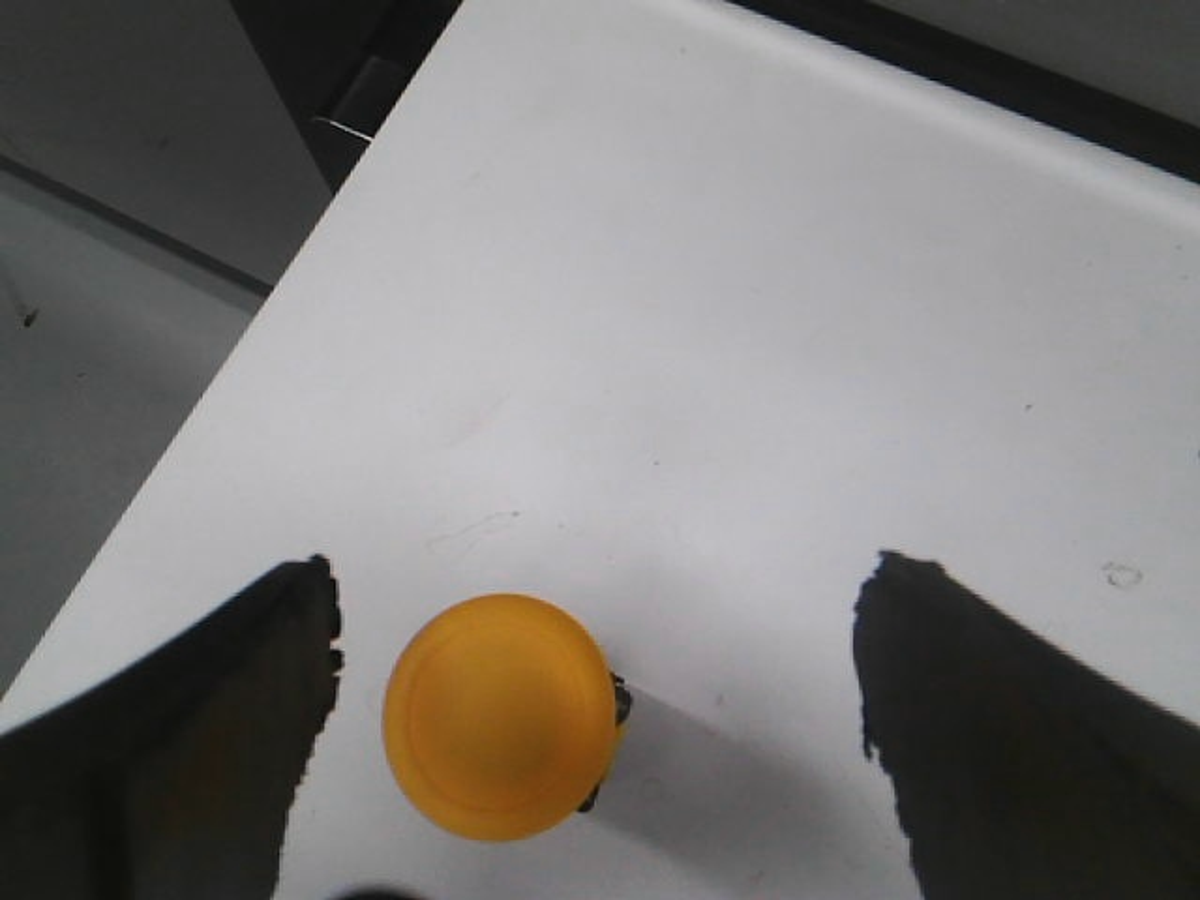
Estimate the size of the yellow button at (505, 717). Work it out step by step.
Actual span: about 3.8 cm
Endpoints: (383, 717), (615, 717)
Span in pixels = 615 - 383 = 232 px
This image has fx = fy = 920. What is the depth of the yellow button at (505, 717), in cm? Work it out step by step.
Depth = focal length * actual span / span in pixels = 920 * 3.8 / 232 = 15.1 cm
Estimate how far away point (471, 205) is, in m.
0.268
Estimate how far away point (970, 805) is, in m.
0.095
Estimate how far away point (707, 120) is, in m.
0.277
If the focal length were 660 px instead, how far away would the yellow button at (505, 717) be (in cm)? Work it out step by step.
Depth = focal length * actual span / span in pixels = 660 * 3.8 / 232 = 10.8 cm
